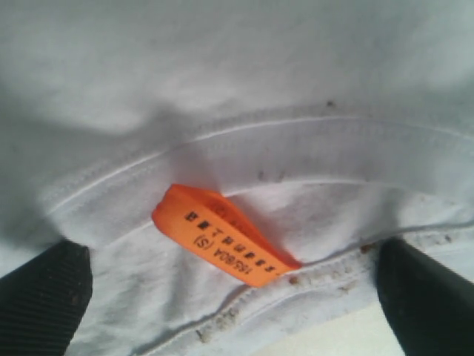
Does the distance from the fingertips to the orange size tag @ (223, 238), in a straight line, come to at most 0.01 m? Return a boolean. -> false
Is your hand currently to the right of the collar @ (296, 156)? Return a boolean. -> false
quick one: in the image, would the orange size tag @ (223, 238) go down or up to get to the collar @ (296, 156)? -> up
